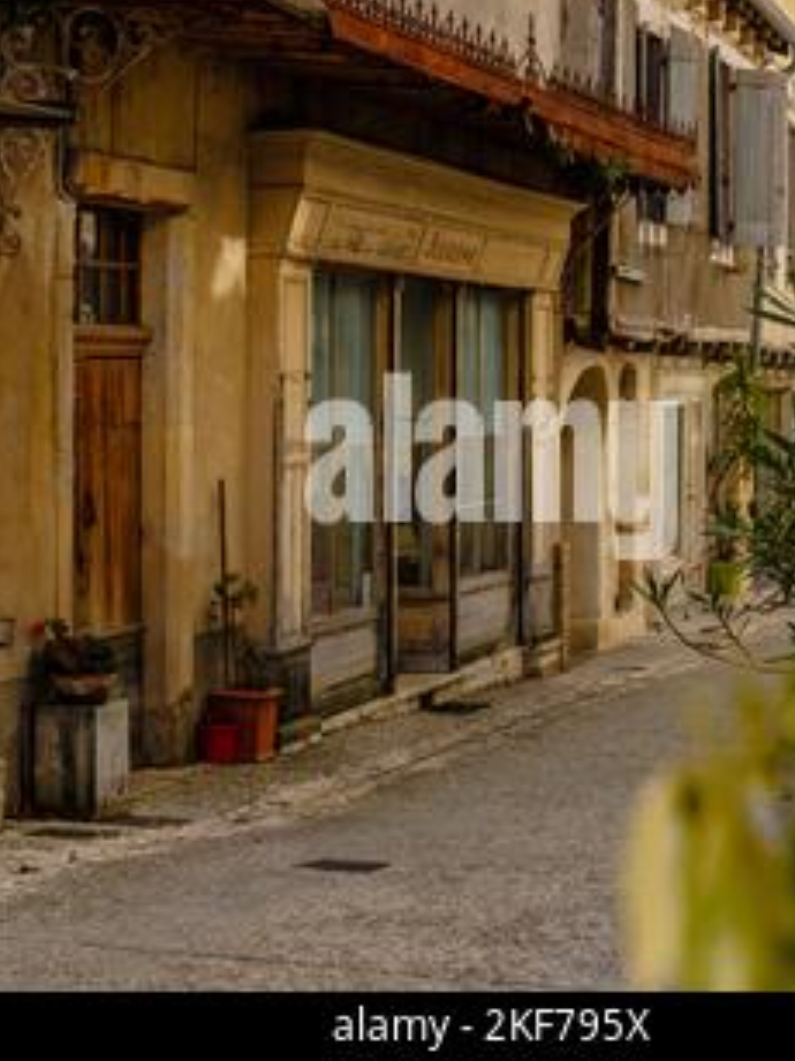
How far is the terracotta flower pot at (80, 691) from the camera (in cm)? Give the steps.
Opposite edges: (52, 689), (118, 689)
Actual size: about 28.1 cm
Size in the image = 118 - 52 = 66 px
Focal length: about 2640 px
Distance = focal length * actual size / size in the image = 2640 * 28.1 / 66 = 1124.0 cm
